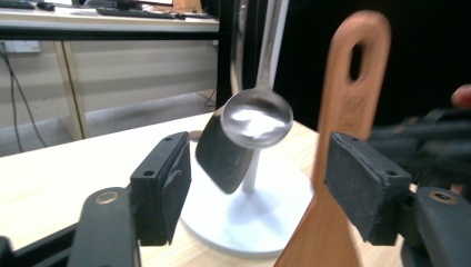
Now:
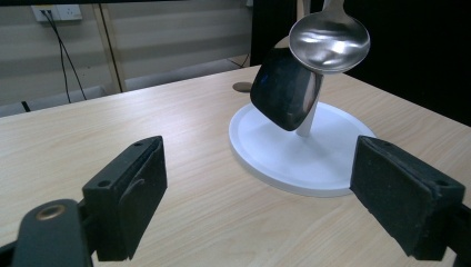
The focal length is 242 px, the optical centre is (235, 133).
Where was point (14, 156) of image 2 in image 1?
out of view
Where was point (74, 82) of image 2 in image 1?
[26, 116]
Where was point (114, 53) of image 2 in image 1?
[75, 86]
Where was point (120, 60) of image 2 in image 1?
[80, 93]
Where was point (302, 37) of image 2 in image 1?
[235, 113]
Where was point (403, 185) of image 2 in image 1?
on the gripper
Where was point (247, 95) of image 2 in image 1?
hidden
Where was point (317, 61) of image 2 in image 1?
[247, 136]
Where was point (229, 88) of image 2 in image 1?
hidden
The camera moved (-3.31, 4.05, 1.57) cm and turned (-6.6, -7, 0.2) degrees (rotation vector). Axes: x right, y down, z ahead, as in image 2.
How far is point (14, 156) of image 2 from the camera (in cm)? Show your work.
Match in image 1: out of view, so can't triangulate
Estimated depth ≈ 29.3 cm
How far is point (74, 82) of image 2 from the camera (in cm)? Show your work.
Match in image 1: (26, 116)
Lens distortion: small
Corrected for the turn = (26, 116) rotated by (6.6, 7, -0.2) degrees = (70, 91)
Shift in y = 91 − 82 = 9 px, too small to triangulate
Estimated depth ≈ 124.4 cm
